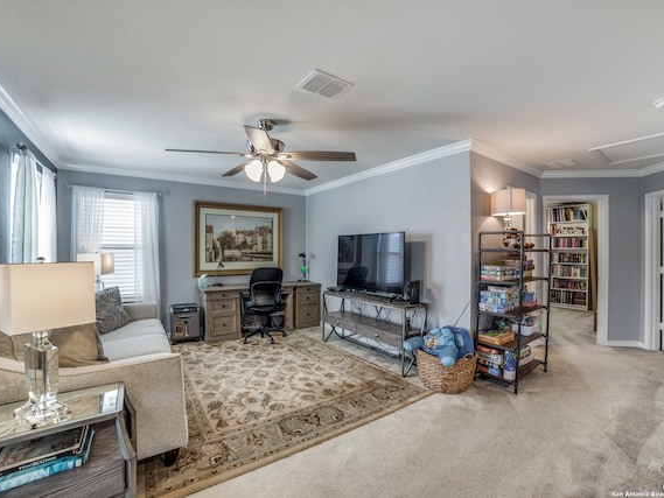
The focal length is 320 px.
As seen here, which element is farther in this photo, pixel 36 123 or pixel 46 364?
pixel 36 123

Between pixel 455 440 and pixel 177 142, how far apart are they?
3.72 meters

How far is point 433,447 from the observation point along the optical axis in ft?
7.06

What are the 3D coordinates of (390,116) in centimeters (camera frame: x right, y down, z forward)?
(50, -112, 271)

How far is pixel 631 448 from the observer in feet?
6.90

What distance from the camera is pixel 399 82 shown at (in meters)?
2.16

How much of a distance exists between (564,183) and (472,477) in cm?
426

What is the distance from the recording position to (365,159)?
3.99 meters

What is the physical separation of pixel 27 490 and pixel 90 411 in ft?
1.11

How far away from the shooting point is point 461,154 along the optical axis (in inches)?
133

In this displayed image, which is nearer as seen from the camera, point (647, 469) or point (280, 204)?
point (647, 469)

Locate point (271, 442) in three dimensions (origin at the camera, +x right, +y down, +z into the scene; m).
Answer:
(-0.41, 1.33, 2.22)

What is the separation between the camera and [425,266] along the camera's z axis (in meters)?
3.78

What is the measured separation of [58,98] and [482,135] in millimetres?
3601

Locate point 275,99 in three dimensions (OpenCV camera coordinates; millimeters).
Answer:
(-418, -1123, 2433)

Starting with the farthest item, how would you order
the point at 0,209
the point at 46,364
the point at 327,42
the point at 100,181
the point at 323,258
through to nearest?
the point at 323,258 → the point at 100,181 → the point at 0,209 → the point at 327,42 → the point at 46,364

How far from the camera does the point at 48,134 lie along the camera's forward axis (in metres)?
3.26

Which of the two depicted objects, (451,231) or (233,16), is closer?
(233,16)

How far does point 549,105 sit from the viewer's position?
247 cm

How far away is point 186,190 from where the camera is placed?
5049 mm

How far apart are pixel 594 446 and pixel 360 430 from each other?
158 cm

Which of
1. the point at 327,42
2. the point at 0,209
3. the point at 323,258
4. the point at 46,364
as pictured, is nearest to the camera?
the point at 46,364

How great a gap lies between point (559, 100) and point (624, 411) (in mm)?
2548
